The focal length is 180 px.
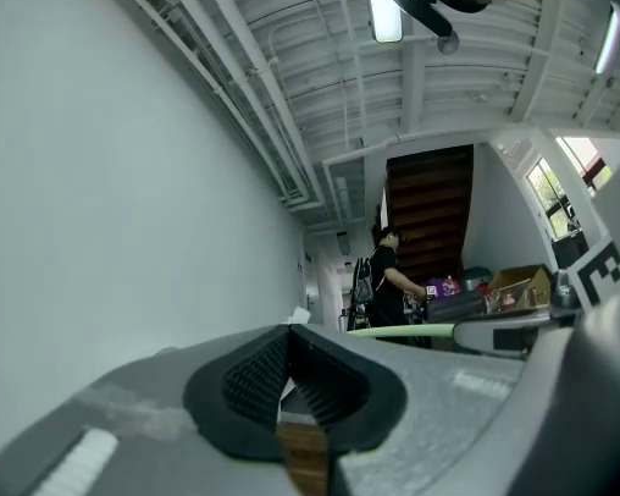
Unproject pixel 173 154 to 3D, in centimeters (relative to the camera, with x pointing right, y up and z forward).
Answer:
(-68.3, 47.0, 70.6)

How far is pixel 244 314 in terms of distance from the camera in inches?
45.00

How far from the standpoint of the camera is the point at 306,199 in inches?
87.85

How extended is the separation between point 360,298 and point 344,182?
1321mm

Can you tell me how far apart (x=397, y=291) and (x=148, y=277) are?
5.205ft

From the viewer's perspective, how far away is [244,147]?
147.8cm

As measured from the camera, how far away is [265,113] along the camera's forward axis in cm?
112.8

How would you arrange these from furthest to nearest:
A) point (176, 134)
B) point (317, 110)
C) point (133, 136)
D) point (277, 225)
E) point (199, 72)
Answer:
point (277, 225) → point (317, 110) → point (199, 72) → point (176, 134) → point (133, 136)

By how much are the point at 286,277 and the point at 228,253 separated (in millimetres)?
969

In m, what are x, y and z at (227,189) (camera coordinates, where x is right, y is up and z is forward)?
(-0.569, 0.402, 1.155)

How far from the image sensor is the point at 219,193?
1063 millimetres

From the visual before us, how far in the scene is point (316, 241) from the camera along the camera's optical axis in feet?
12.483

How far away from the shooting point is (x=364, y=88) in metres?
1.285

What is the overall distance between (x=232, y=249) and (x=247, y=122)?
0.996 meters

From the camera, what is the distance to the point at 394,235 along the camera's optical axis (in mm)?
1743

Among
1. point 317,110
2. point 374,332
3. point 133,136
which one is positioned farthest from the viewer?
point 317,110

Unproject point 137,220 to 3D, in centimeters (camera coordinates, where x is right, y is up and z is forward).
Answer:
(-65.8, 9.3, 51.9)

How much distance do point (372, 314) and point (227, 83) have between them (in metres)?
2.067

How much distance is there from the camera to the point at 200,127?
91.0 cm

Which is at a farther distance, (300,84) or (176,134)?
(300,84)

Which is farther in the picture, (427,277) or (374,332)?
(427,277)

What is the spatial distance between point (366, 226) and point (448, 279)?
197.2 centimetres

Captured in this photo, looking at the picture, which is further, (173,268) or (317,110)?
(317,110)
